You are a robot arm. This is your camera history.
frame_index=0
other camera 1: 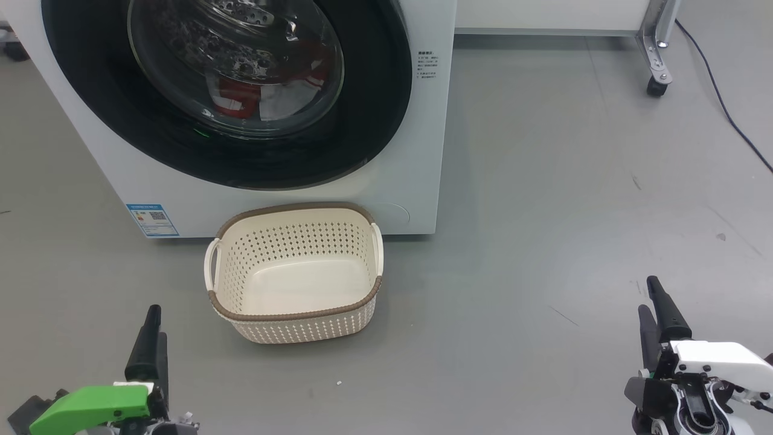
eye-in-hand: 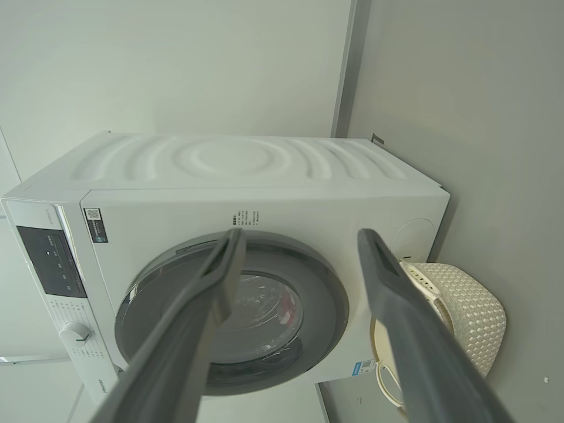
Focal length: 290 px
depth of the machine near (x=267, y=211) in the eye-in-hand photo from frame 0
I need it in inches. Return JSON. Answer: {"result_in": 17.6}
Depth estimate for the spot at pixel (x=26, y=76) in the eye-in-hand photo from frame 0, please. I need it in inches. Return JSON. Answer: {"result_in": 28.0}
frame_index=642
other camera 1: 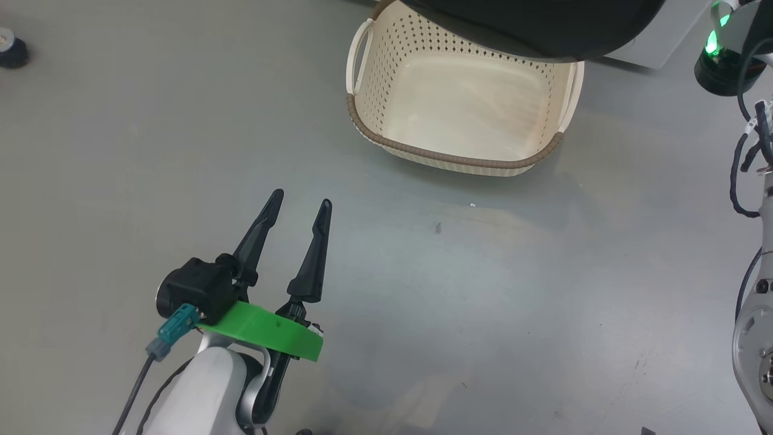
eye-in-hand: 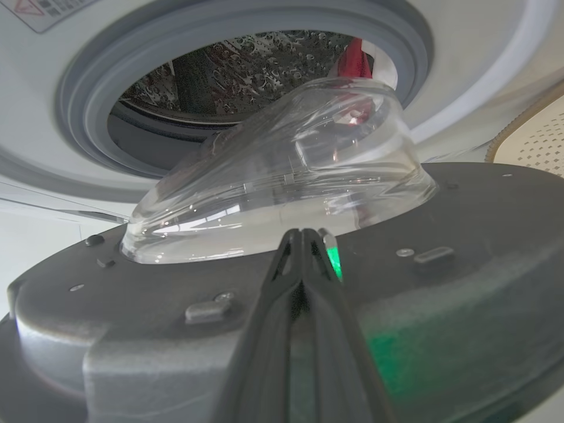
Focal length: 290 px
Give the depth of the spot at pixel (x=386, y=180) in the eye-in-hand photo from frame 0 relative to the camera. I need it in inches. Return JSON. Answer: {"result_in": 21.0}
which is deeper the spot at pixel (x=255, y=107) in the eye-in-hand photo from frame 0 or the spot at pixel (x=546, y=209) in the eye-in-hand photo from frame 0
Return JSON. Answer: {"result": "spot at pixel (x=255, y=107) in the eye-in-hand photo from frame 0"}
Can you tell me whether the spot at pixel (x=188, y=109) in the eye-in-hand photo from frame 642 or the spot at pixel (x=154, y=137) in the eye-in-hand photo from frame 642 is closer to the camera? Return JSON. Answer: {"result": "spot at pixel (x=154, y=137) in the eye-in-hand photo from frame 642"}
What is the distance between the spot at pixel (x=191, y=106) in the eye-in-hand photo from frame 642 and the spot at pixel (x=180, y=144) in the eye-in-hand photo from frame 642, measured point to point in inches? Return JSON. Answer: {"result_in": 3.0}
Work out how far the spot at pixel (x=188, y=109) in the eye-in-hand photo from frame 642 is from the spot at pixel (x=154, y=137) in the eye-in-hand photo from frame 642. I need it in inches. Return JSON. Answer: {"result_in": 3.5}
